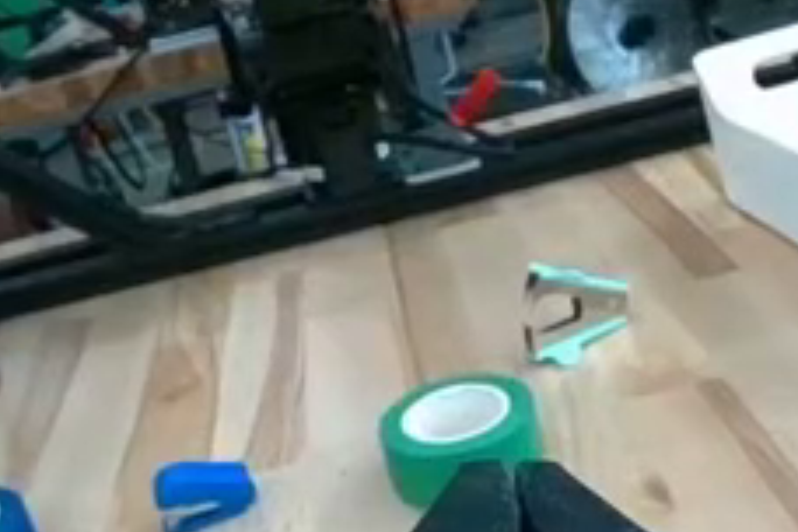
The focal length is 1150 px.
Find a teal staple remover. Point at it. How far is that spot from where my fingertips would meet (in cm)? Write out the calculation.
Where the fingertips would meet: pixel (536, 528), depth ≈ 10.9 cm
Teal staple remover: pixel (589, 299), depth ≈ 52.3 cm
Ahead = object depth - fingertip depth = 52.3 - 10.9 = 41.4 cm
Right of the fingertips ≈ 6.4 cm
Down from the fingertips ≈ -3.4 cm
Straight-line distance = √(ahead² + right² + down²) = √(41.4² + 6.4² + (-3.4)²) = 42.0 cm
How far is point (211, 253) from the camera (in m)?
0.739
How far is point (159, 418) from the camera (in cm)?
55.7
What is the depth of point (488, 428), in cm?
42.5
